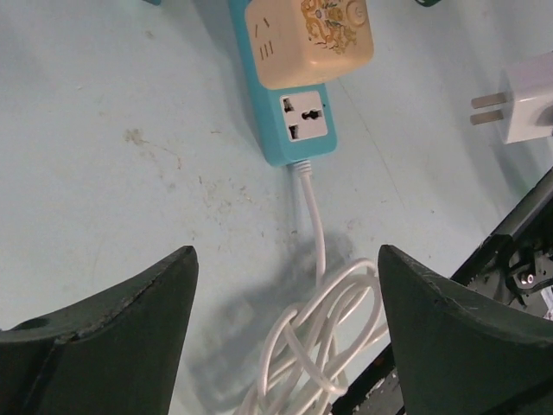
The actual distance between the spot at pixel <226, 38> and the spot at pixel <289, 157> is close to 103mm.
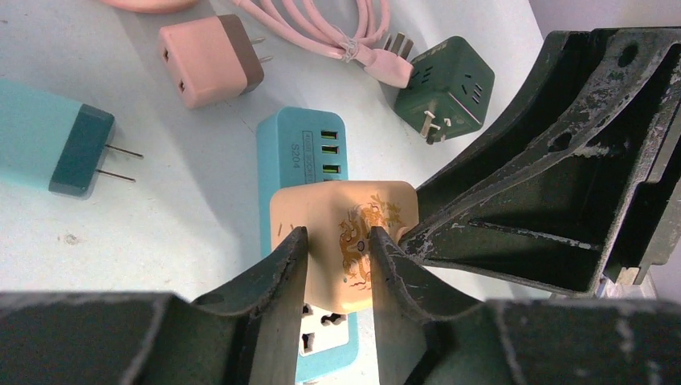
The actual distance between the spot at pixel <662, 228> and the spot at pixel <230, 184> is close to 206mm.
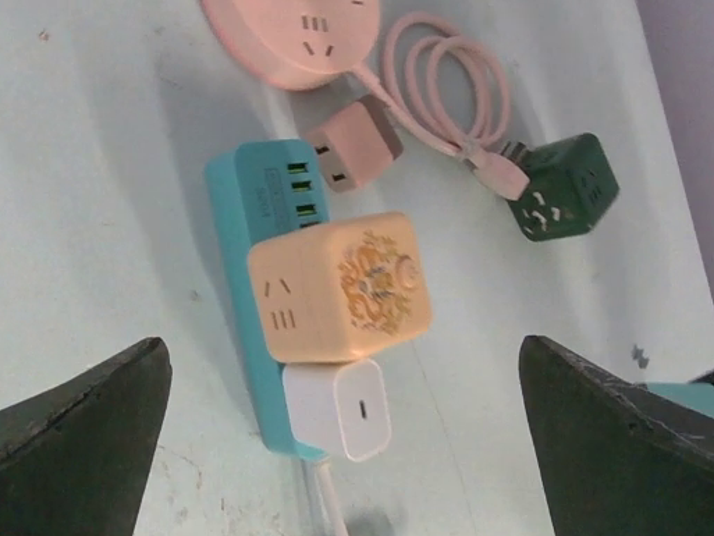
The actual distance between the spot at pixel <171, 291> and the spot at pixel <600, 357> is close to 376mm.
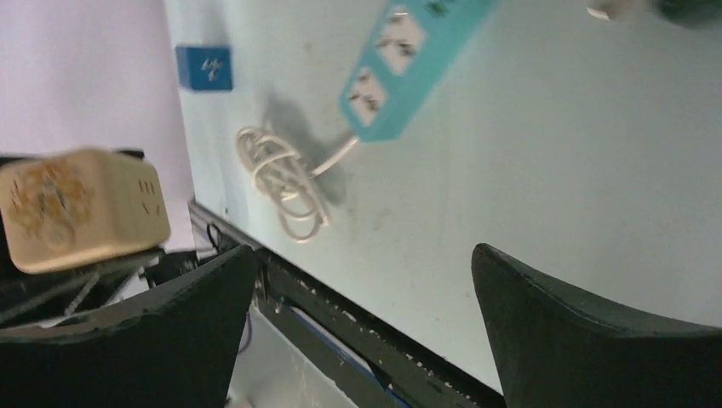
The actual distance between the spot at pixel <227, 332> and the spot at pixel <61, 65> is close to 802mm.
